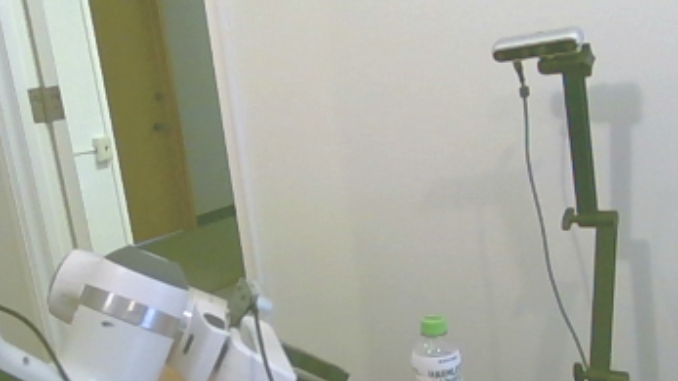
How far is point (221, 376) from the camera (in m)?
0.766
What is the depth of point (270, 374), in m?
0.762
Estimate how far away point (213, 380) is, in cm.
77.3
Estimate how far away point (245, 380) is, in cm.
76.1
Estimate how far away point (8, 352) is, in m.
0.617
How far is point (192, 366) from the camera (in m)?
0.771
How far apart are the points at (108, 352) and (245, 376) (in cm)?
14.1
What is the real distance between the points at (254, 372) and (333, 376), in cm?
18.4
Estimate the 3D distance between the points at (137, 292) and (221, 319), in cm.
12.5
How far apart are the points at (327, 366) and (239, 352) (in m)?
0.187
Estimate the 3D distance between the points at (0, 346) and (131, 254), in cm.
15.3
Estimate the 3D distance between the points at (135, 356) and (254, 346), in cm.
15.9
